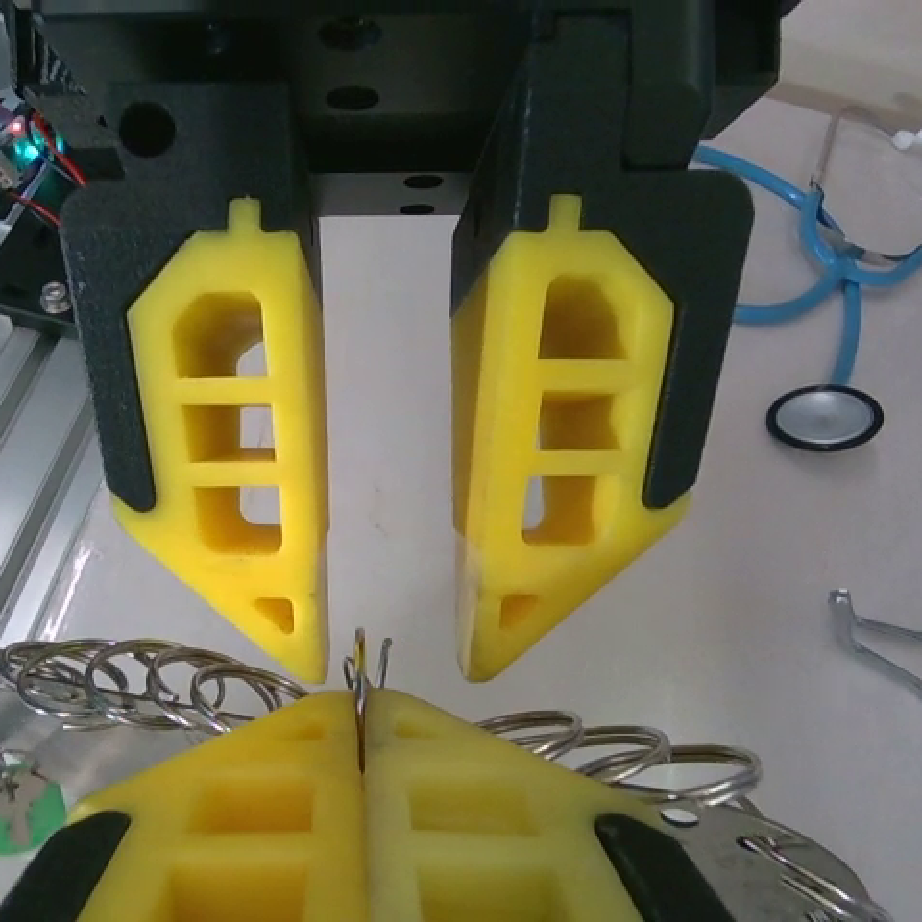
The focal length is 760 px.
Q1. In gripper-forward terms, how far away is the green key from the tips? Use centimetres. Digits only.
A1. 7.6

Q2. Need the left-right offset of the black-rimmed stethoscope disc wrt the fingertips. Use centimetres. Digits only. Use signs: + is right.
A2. 21.4

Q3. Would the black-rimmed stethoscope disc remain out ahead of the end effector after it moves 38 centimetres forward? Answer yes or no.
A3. no

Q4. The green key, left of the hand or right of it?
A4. left

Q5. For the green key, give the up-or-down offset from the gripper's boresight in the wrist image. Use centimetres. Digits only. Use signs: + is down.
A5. 12.0

